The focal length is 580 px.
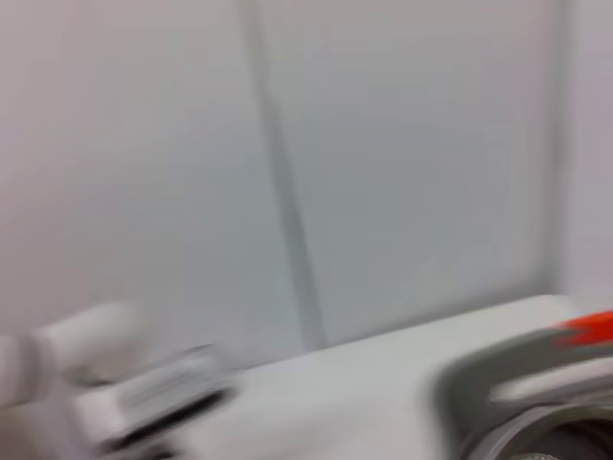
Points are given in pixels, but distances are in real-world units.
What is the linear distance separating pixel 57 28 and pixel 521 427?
1.776 feet

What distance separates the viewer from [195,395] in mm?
404

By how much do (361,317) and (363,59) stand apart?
321 millimetres

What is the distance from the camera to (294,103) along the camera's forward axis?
62.2 centimetres

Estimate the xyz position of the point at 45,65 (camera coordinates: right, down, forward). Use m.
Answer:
(-0.256, -0.161, 0.563)

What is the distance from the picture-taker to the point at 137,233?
2.121 ft

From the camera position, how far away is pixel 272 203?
0.662 meters

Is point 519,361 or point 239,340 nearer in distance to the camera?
point 519,361

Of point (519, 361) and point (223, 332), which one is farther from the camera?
point (223, 332)

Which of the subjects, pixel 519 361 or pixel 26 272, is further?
pixel 26 272

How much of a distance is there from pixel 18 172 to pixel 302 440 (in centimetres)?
41.5

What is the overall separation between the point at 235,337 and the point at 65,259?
21.8 centimetres

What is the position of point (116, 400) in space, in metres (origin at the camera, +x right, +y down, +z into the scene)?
(-0.134, 0.114, 0.401)

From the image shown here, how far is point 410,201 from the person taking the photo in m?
0.694

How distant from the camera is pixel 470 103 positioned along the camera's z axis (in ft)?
2.163

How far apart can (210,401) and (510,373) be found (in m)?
0.225

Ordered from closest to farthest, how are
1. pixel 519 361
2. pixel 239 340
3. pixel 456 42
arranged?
pixel 519 361, pixel 456 42, pixel 239 340

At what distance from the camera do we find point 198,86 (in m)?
0.599

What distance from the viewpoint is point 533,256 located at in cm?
77.2

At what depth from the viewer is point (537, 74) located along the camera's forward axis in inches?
26.08

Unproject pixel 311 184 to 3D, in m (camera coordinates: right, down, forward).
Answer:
(0.000, -0.056, 0.662)

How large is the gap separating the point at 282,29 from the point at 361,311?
0.356 m

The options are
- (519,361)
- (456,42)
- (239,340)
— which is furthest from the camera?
(239,340)
